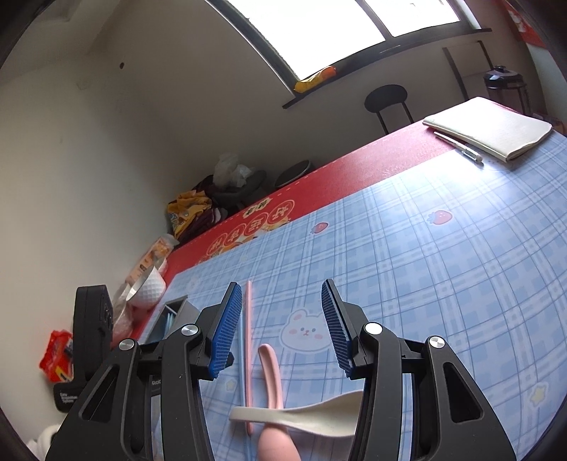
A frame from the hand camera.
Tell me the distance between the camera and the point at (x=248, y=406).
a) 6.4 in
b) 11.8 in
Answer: a
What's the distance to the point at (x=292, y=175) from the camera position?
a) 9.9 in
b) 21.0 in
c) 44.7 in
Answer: c
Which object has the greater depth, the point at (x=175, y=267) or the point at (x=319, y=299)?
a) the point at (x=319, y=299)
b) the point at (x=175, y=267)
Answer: b
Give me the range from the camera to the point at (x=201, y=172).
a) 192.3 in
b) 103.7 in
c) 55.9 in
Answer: c
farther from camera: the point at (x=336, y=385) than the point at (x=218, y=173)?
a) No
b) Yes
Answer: a
